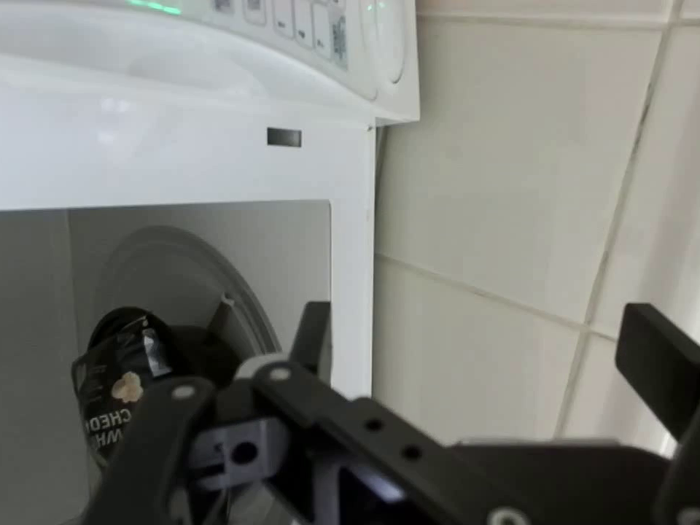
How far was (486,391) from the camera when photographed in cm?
32.7

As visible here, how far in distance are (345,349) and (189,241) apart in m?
0.158

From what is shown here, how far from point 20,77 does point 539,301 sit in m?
0.258

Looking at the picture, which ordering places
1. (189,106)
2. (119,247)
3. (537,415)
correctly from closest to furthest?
(189,106)
(537,415)
(119,247)

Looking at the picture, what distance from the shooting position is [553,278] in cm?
29.0

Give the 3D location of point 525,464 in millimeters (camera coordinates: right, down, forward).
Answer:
(30, 34, 90)

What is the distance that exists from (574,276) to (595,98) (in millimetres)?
92

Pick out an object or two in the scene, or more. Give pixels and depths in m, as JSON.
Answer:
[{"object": "dark packet", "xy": [122, 360], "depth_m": 0.350}]

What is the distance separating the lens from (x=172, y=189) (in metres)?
0.235

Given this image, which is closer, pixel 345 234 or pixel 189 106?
pixel 189 106

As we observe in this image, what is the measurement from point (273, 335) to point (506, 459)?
0.935 ft

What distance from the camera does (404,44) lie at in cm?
29.5

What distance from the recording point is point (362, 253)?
343mm

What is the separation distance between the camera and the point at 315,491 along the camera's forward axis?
0.327ft

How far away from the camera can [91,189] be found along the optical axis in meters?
0.208

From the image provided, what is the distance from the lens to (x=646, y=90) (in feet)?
0.810

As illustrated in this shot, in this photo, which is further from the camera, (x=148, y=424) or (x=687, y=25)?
(x=687, y=25)

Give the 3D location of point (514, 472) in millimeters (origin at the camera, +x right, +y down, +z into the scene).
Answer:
(27, 35, 87)
